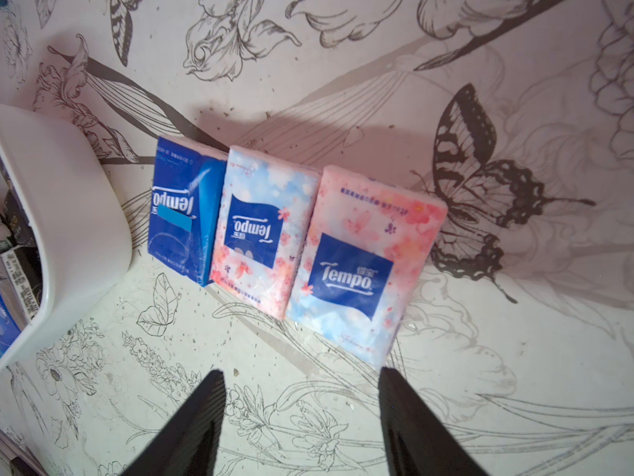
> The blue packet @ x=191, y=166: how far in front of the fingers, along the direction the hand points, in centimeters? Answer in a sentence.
In the pointing direction, the distance still to close between the jaws and the blue packet @ x=191, y=166 is 8 cm.
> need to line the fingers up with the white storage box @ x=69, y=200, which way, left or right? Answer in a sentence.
Relative to the end effector, the white storage box @ x=69, y=200 falls on the left.
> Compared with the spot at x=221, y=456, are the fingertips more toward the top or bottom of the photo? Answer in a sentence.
The fingertips are closer to the top edge than the spot at x=221, y=456.
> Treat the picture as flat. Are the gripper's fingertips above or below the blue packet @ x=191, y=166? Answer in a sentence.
In the picture, the gripper's fingertips are below the blue packet @ x=191, y=166.
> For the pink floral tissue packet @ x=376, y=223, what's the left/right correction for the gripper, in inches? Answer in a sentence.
Measured sideways from the fingers, the position of the pink floral tissue packet @ x=376, y=223 is 1 in to the right.
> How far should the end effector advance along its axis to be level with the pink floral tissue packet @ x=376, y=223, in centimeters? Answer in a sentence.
For the fingertips to be even with the pink floral tissue packet @ x=376, y=223, the arm must advance 4 cm.
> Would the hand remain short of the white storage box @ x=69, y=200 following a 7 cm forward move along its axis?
Yes.
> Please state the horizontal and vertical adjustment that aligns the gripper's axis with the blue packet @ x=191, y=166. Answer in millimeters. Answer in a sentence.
It's 63 mm to the left and 53 mm up in the gripper's frame.
